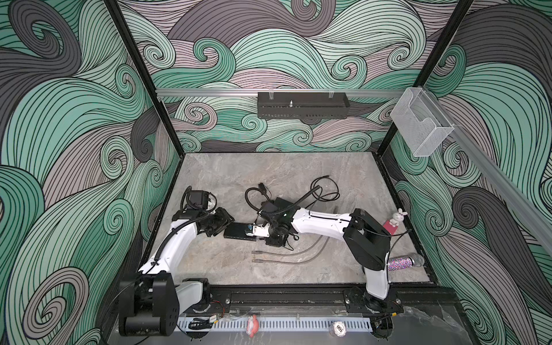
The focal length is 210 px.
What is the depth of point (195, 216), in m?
0.596
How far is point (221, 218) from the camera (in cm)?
76.0
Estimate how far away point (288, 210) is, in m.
0.670
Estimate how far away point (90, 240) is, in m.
0.657
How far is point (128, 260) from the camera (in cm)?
81.8
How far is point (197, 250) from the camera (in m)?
0.873
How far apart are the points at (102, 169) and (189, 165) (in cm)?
49.4
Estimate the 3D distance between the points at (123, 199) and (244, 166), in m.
0.581
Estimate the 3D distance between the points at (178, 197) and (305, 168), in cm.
68.3
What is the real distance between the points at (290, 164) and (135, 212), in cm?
78.2
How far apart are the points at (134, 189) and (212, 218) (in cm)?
39.7
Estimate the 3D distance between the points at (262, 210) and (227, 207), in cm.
36.7
